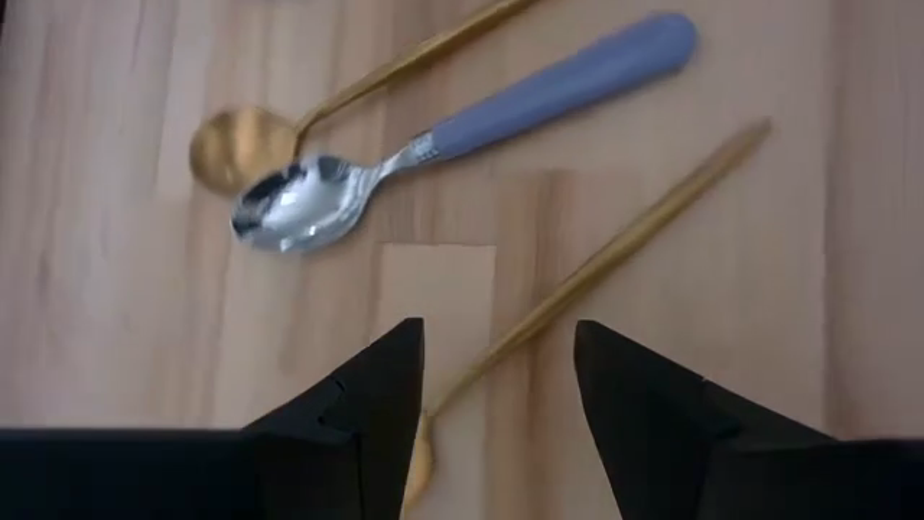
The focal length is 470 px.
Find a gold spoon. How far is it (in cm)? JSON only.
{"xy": [246, 143], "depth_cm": 17.7}
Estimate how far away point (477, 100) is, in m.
0.17
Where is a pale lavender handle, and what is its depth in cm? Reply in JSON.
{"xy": [643, 52], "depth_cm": 14.4}
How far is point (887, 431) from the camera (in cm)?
12.0
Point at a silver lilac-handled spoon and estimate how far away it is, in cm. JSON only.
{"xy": [299, 208], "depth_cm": 16.3}
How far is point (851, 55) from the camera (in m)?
0.13
